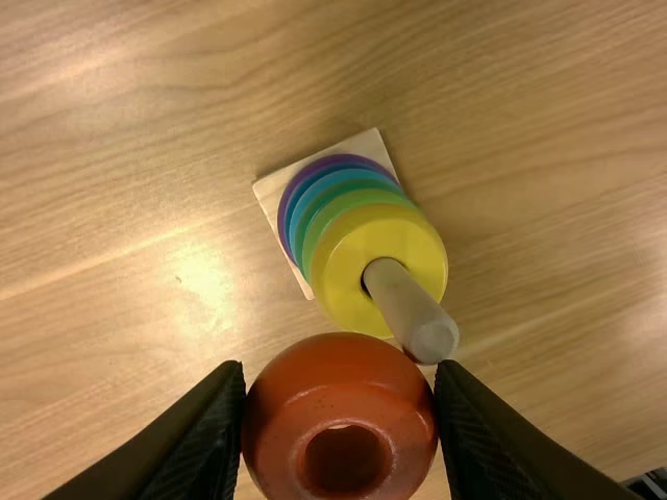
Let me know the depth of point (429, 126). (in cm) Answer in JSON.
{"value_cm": 26.7}
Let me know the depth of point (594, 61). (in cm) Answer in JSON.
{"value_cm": 26.8}
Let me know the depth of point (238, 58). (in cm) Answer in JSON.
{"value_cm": 24.4}
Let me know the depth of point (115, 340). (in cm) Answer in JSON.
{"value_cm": 28.0}
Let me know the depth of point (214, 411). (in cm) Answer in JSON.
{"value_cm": 7.0}
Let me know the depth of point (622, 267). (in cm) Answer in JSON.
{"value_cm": 31.0}
